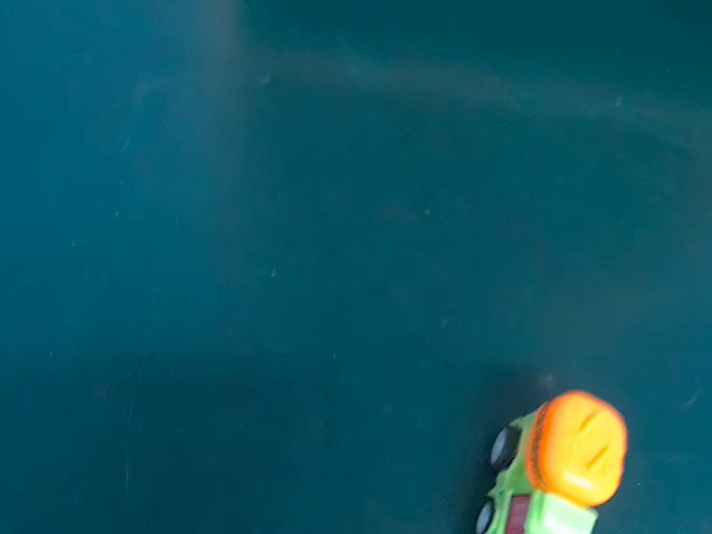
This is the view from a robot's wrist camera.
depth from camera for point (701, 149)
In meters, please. 0.298m.
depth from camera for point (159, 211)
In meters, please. 0.239m.
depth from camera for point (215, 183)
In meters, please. 0.247m.
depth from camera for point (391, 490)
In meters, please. 0.216m.
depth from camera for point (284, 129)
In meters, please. 0.261m.
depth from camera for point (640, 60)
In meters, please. 0.311m.
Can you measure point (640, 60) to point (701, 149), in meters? 0.046m.
